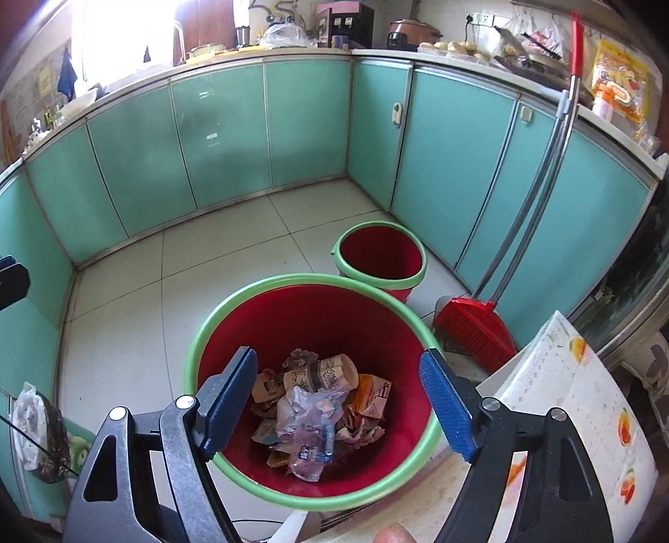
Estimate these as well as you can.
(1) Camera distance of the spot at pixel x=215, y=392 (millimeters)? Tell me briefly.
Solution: The spot at pixel x=215, y=392 sits 77 mm from the camera.
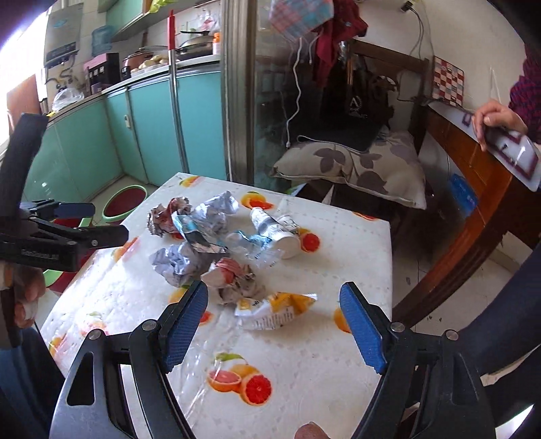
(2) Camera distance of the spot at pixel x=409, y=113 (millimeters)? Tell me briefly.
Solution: The spot at pixel x=409, y=113 sits 746 mm from the camera.
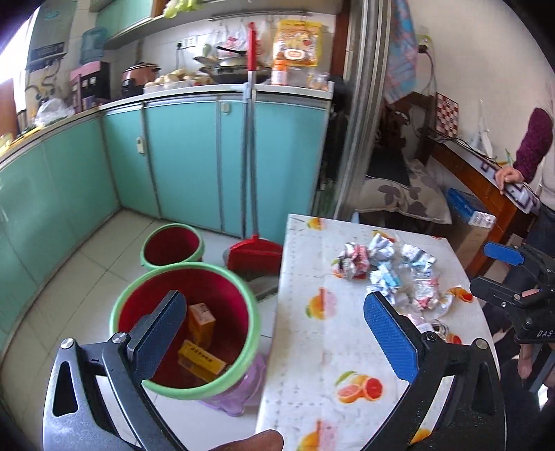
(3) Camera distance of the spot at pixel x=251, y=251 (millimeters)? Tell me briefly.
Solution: The spot at pixel x=251, y=251 sits 852 mm from the camera.
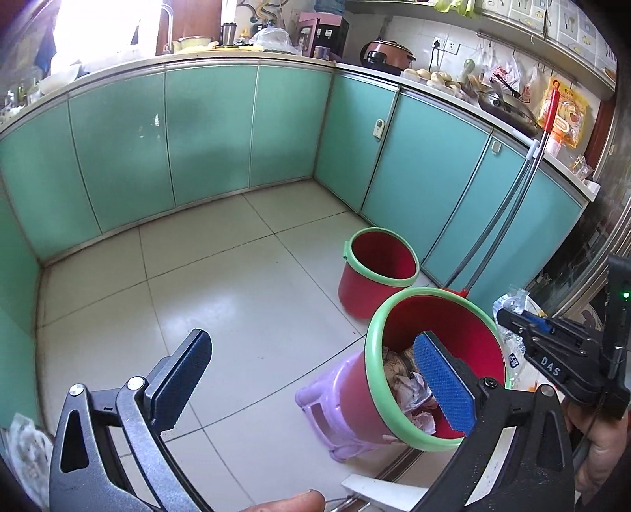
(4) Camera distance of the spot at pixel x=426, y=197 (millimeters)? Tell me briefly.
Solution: The spot at pixel x=426, y=197 sits 898 mm from the camera.
